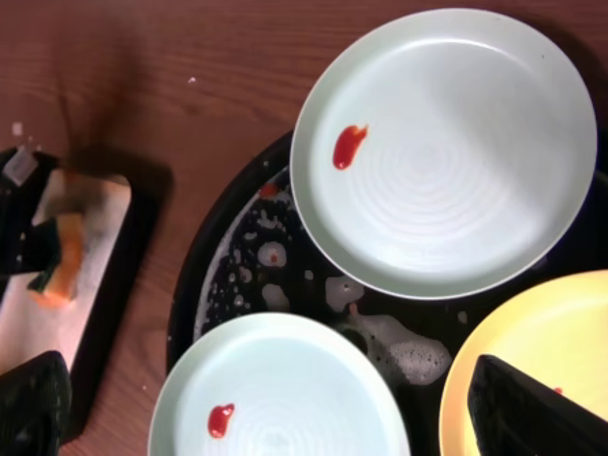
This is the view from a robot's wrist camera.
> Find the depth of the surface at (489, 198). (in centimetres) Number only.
29.3
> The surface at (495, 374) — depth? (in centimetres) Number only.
9.0
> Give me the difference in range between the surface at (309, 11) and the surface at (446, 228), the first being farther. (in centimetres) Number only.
9.8
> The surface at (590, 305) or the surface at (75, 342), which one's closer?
surface at (590, 305)
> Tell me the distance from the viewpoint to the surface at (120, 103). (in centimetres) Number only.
47.6
